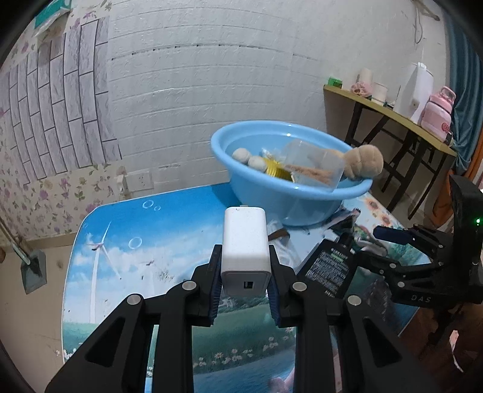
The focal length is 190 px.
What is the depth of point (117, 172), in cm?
63.2
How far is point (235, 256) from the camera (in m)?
0.090
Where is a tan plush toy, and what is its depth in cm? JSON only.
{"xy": [363, 165], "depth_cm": 19.4}
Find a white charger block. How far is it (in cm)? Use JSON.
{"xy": [245, 251], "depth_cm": 9.2}
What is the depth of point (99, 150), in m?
0.543
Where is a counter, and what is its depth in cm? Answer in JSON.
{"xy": [136, 236], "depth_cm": 22.9}
